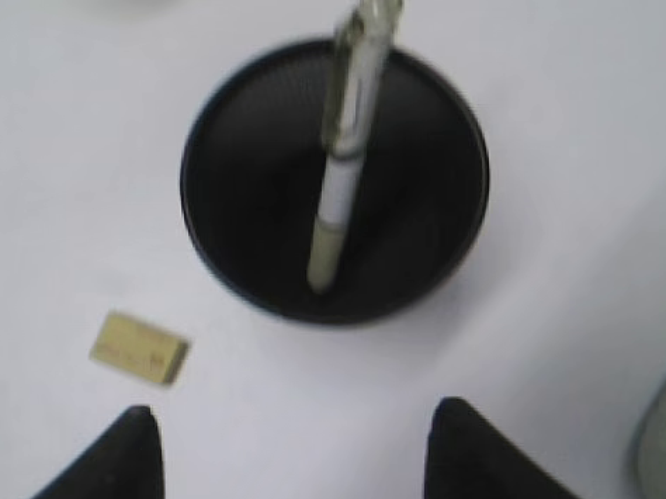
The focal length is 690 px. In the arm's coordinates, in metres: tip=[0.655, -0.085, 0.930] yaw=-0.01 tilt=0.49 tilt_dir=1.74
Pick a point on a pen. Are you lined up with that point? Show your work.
Pen: at (363, 41)
Going straight down, the gripper lands at: (323, 395)
Error right in the image ~ 0.014 m
Error up in the image ~ 0.095 m
Image right, in the arm's axes = (cos(yaw), sin(yaw)) = (cos(-0.01), sin(-0.01)) = (1.000, -0.010)
Image up, in the arm's axes = (-sin(yaw), cos(yaw)) = (0.010, 1.000)
Move = error right * image right + error up * image up = 0.014 * (1.000, -0.010) + 0.095 * (0.010, 1.000) = (0.015, 0.095) m
Target = tip + move = (0.655, -0.085) + (0.015, 0.095) = (0.670, 0.010) m
Distance to move = sqrt(0.015**2 + 0.095**2) = 0.096 m
Lined up (within 0.02 m)? 0.096 >= 0.02, so no
